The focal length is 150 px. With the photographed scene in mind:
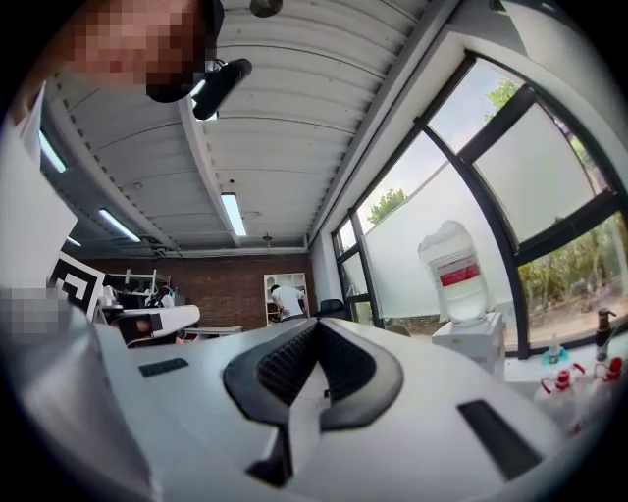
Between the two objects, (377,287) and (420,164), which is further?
(377,287)

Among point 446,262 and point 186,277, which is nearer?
point 446,262

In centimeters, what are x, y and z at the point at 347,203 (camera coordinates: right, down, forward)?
(49.7, -70.3, 228.5)

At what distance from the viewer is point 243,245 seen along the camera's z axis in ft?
12.082

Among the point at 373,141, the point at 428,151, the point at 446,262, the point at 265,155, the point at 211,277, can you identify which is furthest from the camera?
the point at 211,277

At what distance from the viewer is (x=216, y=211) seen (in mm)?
2353

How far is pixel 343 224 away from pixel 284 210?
1.178 meters

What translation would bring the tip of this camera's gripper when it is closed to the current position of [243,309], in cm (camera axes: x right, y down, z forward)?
(-168.8, 139.1, 298.6)

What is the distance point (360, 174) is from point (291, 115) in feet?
3.420

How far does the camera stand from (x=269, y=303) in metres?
3.106

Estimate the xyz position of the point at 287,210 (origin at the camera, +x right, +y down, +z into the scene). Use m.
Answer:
(-0.541, -0.699, 2.709)

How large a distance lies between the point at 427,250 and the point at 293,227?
9.782 feet

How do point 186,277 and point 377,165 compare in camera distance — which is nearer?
point 377,165

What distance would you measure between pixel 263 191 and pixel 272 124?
3.519 ft

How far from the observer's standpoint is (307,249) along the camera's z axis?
150.42 inches

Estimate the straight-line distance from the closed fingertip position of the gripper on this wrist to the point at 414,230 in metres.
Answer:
1.629

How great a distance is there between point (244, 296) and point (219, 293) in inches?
24.73

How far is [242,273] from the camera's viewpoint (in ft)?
11.115

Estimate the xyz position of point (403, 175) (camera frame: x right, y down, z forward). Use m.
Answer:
(0.961, -0.790, 1.407)

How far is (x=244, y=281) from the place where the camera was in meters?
3.324

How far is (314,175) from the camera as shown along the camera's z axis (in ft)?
6.578

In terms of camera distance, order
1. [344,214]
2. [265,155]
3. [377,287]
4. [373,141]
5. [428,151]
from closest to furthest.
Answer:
[428,151], [373,141], [265,155], [377,287], [344,214]

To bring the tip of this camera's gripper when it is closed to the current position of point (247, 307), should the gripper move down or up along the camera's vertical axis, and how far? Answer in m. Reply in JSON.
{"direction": "down", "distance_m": 1.349}

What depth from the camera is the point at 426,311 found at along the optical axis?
1.211 metres

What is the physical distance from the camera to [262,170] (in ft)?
5.772

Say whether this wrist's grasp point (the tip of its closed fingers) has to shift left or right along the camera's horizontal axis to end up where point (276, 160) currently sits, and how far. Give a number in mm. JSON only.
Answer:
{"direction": "left", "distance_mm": 498}

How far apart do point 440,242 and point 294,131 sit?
1664 millimetres
